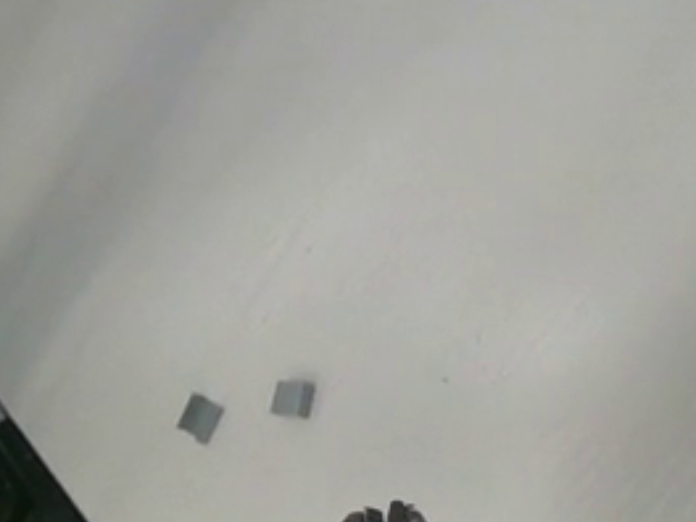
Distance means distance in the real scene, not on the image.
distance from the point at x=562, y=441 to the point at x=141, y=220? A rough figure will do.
221 mm
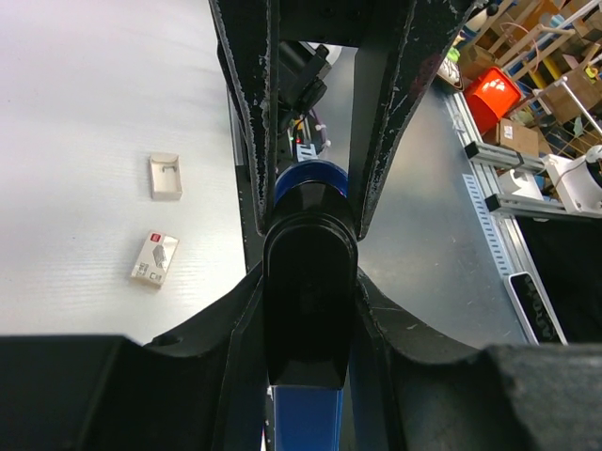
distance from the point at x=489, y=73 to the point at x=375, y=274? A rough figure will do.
2763 mm
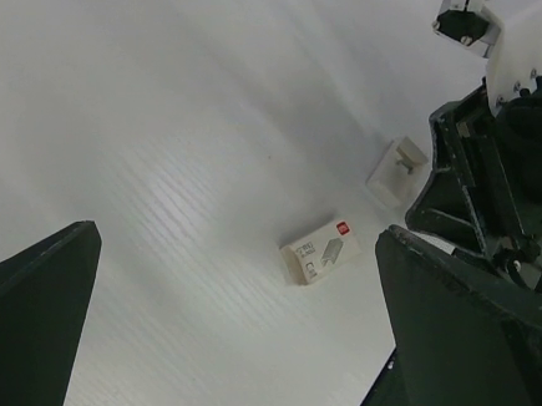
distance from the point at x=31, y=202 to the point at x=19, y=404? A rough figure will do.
200 mm
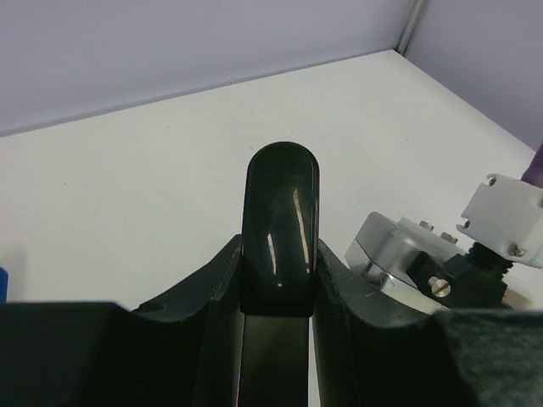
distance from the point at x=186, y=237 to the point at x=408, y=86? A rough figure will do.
529 mm
